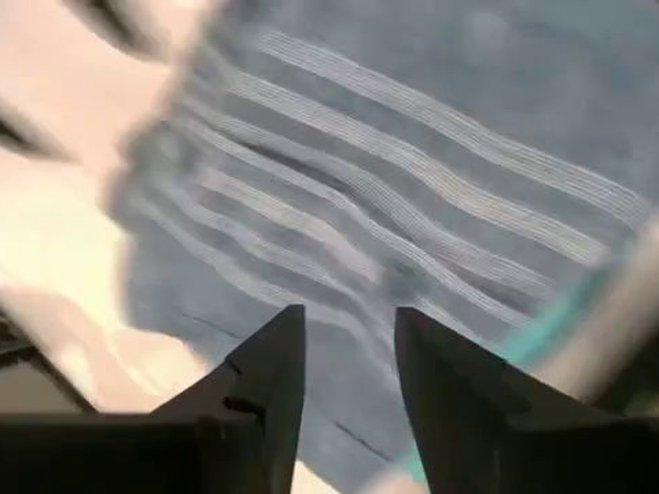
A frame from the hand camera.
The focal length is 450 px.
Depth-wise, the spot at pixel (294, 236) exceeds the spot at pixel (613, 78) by 3.1 in.
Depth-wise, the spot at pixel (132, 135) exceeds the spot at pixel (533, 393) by 12.8 in.
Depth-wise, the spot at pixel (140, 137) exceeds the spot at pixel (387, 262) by 4.5 in.
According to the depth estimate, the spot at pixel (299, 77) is 11.4 in from the camera.
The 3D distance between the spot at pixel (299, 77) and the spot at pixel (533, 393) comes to 10.3 in.
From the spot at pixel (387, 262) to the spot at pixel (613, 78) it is 5.9 in.
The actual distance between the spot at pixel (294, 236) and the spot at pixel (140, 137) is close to 7.3 in.
